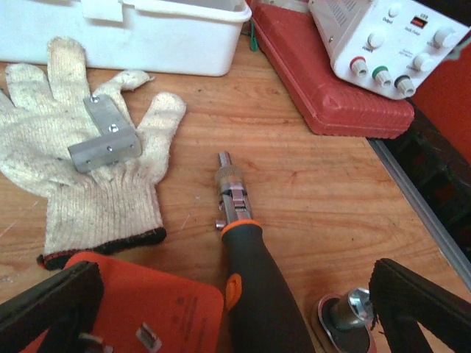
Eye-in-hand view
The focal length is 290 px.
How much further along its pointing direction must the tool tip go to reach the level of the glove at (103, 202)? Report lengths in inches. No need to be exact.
3

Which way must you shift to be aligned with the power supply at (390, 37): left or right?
right

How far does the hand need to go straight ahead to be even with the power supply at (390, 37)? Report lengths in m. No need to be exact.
0.20

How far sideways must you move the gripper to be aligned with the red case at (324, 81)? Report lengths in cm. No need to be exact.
right by 8

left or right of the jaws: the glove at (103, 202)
left

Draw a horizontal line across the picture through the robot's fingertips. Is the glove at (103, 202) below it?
no

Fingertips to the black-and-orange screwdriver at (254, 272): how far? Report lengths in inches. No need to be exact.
2

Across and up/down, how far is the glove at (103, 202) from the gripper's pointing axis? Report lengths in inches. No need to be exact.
left by 3; down by 1

